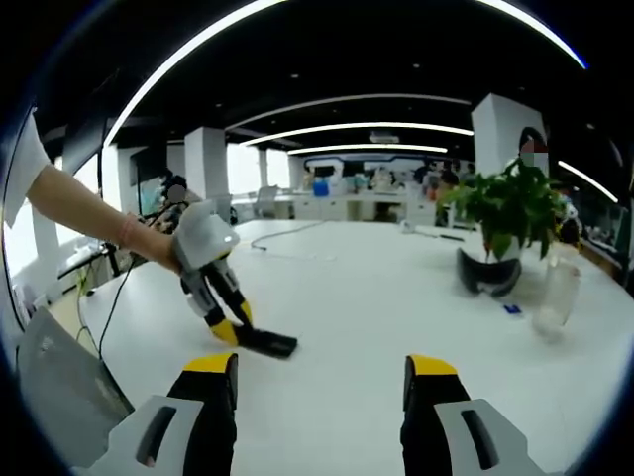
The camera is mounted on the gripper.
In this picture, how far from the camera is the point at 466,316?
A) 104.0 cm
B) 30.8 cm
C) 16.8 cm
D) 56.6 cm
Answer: B
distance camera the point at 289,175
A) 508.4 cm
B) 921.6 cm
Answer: A
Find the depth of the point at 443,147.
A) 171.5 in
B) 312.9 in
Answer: A
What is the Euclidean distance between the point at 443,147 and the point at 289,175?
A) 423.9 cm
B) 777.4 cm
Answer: A
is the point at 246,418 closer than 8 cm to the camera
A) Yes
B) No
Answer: B
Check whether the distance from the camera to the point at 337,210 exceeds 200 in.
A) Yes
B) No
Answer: B
